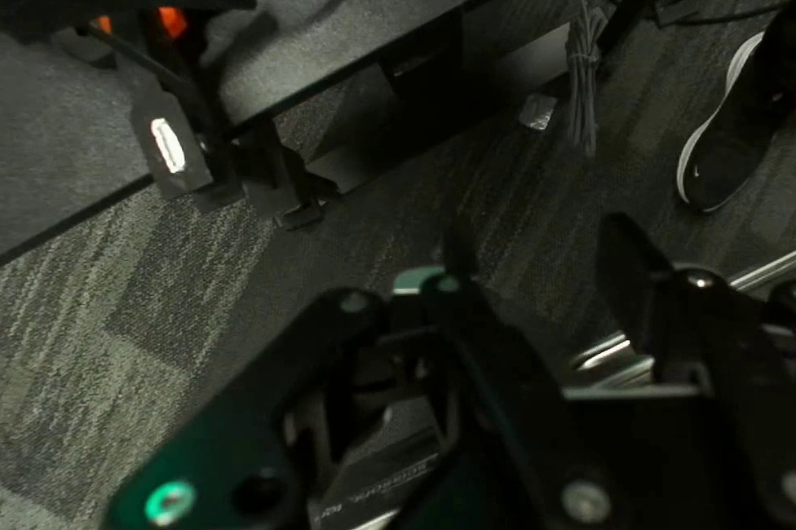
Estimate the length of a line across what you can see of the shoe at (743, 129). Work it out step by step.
Real size ≈ 11.2 cm
Edge pixels: (713, 113), (769, 143)
Size in the image = √((769 - 713)² + (143 - 113)²) = 64 px
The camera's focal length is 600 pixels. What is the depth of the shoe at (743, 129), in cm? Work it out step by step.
Distance = focal length · real size / size in the image = 600 · 11.2 / 64 = 105.0 cm
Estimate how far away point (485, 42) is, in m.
1.122
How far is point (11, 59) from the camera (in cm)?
32.8
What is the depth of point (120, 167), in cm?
32.6
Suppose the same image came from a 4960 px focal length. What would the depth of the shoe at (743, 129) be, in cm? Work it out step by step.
Distance = focal length · real size / size in the image = 4960 · 11.2 / 64 = 868.0 cm
